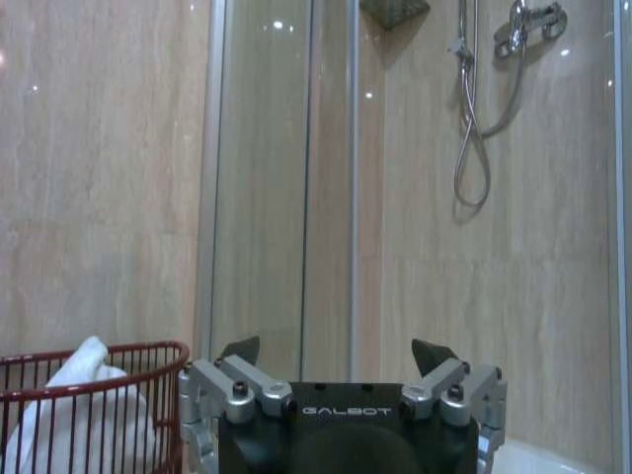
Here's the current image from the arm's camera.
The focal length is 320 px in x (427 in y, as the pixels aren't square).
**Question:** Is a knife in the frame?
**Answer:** No.

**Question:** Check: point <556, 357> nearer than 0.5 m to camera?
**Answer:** No.

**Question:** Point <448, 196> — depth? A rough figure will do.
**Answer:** 1.29 m.

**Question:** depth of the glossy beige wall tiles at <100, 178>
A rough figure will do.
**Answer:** 0.71 m.

